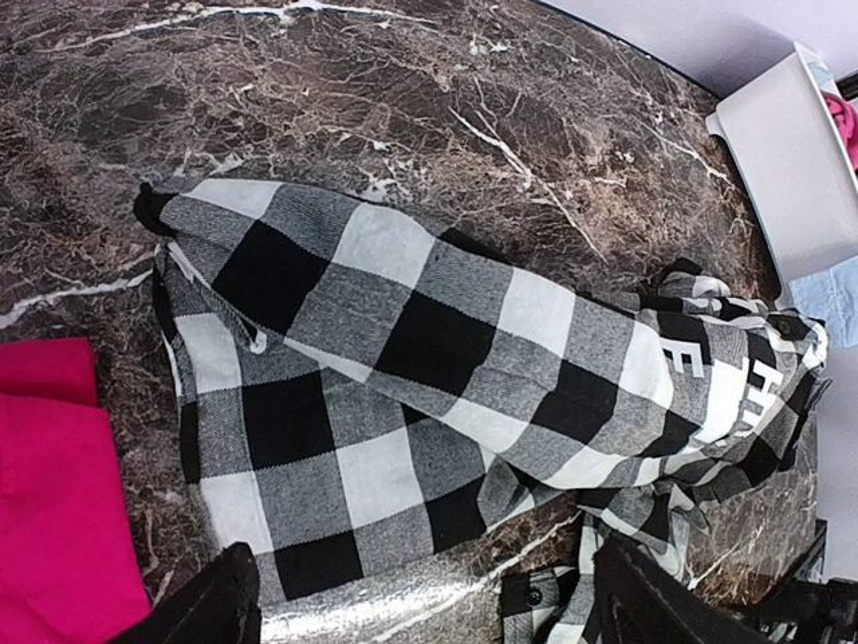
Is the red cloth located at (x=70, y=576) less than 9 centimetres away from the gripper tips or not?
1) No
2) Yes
1
